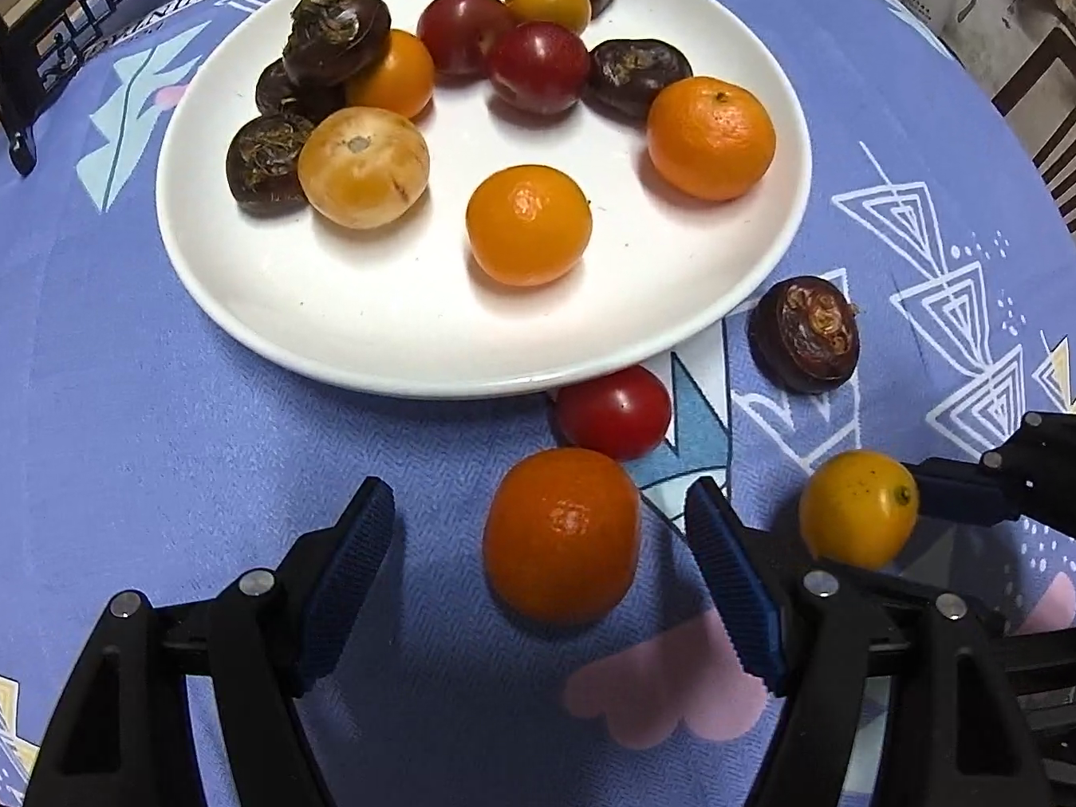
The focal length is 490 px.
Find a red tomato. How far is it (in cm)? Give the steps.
Position in the image: (613, 413)
Edge pixels: (561, 435), (671, 401)
Apparent size = √((671 - 561)² + (435 - 401)²) = 115 px
True size ≈ 3.2 cm
Depth = focal length · true size / apparent size = 490 · 3.2 / 115 = 13.6 cm
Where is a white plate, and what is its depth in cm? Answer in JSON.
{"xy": [386, 348], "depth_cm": 13.3}
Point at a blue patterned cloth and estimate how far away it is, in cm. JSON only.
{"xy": [147, 475], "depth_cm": 13.1}
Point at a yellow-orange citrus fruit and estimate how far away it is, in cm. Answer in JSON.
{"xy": [858, 509], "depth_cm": 10.1}
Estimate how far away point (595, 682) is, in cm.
12.1
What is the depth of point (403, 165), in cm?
13.5
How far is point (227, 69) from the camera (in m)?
0.158
